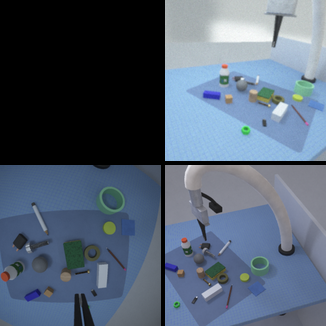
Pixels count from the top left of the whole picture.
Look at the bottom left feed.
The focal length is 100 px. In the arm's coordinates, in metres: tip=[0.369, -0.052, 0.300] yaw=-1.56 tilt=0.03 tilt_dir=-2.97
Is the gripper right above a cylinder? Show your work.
Cylinder: at (65, 275)
Spot straight below the gripper: (74, 258)
Offset right in the picture ≈ -0.029 m
Offset up in the picture ≈ -0.050 m
Picture right, in the arm's axes = (cos(yaw), sin(yaw)) = (cos(-1.56), sin(-1.56)) = (0.011, -1.000)
Picture up, in the arm's axes = (-sin(yaw), cos(yaw)) = (1.000, 0.011)
Move = offset right * picture right + offset up * picture up = -0.029 * (0.011, -1.000) + (-0.050) * (1.000, 0.011) = (-0.050, 0.028) m
New position = tip + move = (0.369, -0.052) + (-0.050, 0.028) = (0.319, -0.024) m
Distance to move = sqrt((-0.050)^2 + 0.028^2) = 0.057 m
Lined up (within 0.02 m)? 0.057 >= 0.02, so no
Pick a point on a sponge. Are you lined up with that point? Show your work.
Sponge: at (73, 254)
Spot straight below the gripper: (74, 258)
Offset right in the picture ≈ -0.001 m
Offset up in the picture ≈ 0.014 m
Picture right, in the arm's axes = (cos(yaw), sin(yaw)) = (cos(-1.56), sin(-1.56)) = (0.011, -1.000)
Picture up, in the arm's axes = (-sin(yaw), cos(yaw)) = (1.000, 0.011)
Move = offset right * picture right + offset up * picture up = -0.001 * (0.011, -1.000) + 0.014 * (1.000, 0.011) = (0.014, 0.001) m
New position = tip + move = (0.369, -0.052) + (0.014, 0.001) = (0.383, -0.051) m
Distance to move = sqrt(0.014^2 + 0.001^2) = 0.014 m
Lined up (within 0.02 m)? 0.014 < 0.02, so yes
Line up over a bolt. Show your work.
Bolt: at (82, 272)
Spot straight below the gripper: (74, 258)
Offset right in the picture ≈ 0.031 m
Offset up in the picture ≈ -0.056 m
Picture right, in the arm's axes = (cos(yaw), sin(yaw)) = (cos(-1.56), sin(-1.56)) = (0.011, -1.000)
Picture up, in the arm's axes = (-sin(yaw), cos(yaw)) = (1.000, 0.011)
Move = offset right * picture right + offset up * picture up = 0.031 * (0.011, -1.000) + (-0.056) * (1.000, 0.011) = (-0.056, -0.032) m
New position = tip + move = (0.369, -0.052) + (-0.056, -0.032) = (0.313, -0.084) m
Distance to move = sqrt((-0.056)^2 + (-0.032)^2) = 0.064 m
Lined up to begin with (within 0.02 m)? 0.064 >= 0.02, so no
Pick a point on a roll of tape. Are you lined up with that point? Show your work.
Roll of tape: at (94, 257)
Spot straight below the gripper: (74, 258)
Offset right in the picture ≈ 0.070 m
Offset up in the picture ≈ 0.002 m
Picture right, in the arm's axes = (cos(yaw), sin(yaw)) = (cos(-1.56), sin(-1.56)) = (0.011, -1.000)
Picture up, in the arm's axes = (-sin(yaw), cos(yaw)) = (1.000, 0.011)
Move = offset right * picture right + offset up * picture up = 0.070 * (0.011, -1.000) + 0.002 * (1.000, 0.011) = (0.003, -0.070) m
New position = tip + move = (0.369, -0.052) + (0.003, -0.070) = (0.372, -0.122) m
Distance to move = sqrt(0.003^2 + (-0.070)^2) = 0.070 m
Lined up (within 0.02 m)? 0.070 >= 0.02, so no
